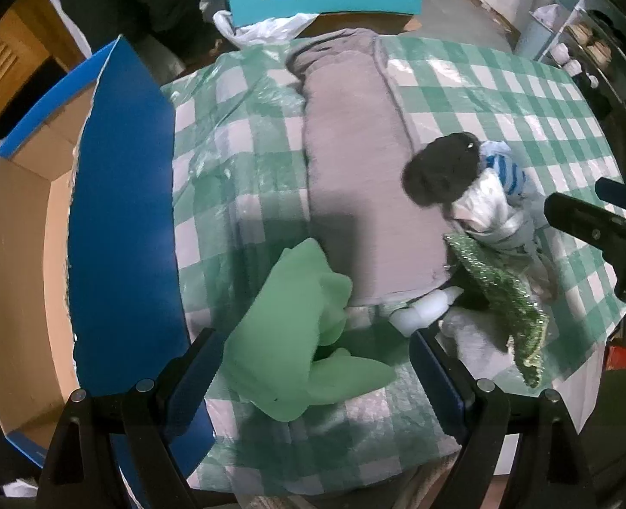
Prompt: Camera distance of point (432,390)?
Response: 79 millimetres

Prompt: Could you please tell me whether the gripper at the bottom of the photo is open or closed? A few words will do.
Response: It is open

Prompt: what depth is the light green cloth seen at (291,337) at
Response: 107 millimetres

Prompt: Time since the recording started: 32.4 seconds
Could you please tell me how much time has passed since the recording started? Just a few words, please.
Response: 32.4 seconds

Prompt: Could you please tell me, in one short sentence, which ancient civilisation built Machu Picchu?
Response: Machu Picchu was built by the Inca.

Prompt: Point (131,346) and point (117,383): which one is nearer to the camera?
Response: point (117,383)

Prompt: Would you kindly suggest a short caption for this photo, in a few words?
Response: Soft items on a checkered tablecloth

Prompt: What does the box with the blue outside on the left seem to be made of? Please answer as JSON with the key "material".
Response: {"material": "cardboard"}

